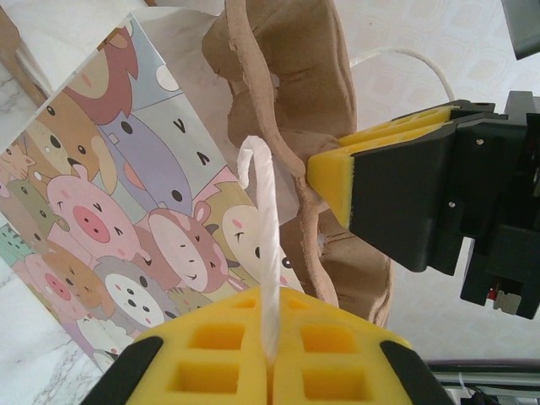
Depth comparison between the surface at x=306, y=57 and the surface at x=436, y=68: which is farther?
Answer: the surface at x=436, y=68
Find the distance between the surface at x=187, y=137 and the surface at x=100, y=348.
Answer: 254 mm
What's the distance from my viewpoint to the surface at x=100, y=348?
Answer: 291 mm
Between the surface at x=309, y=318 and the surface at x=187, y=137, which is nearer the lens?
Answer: the surface at x=309, y=318
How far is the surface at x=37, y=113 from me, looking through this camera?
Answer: 161 mm
